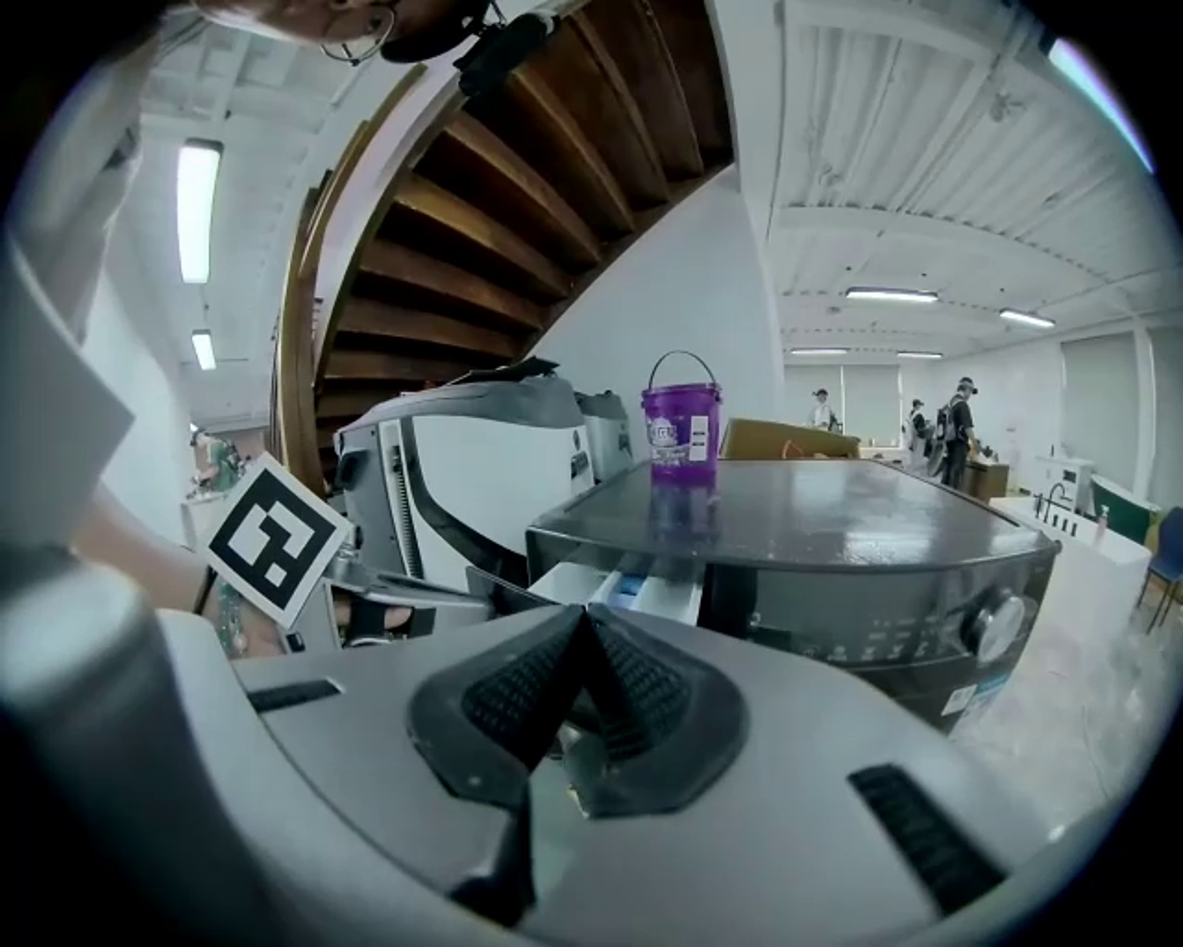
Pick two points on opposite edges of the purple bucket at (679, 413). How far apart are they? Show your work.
True size ≈ 13.9 cm
Edge pixels: (646, 416), (718, 416)
Size in pixels = 718 - 646 = 72 px
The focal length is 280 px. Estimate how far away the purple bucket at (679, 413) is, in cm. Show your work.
Depth = focal length * true size / size in pixels = 280 * 13.9 / 72 = 54.1 cm
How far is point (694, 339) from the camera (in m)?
1.483
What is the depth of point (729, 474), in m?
0.520
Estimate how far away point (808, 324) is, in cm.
369.8
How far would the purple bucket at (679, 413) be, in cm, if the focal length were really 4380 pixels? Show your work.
Depth = focal length * true size / size in pixels = 4380 * 13.9 / 72 = 845.6 cm
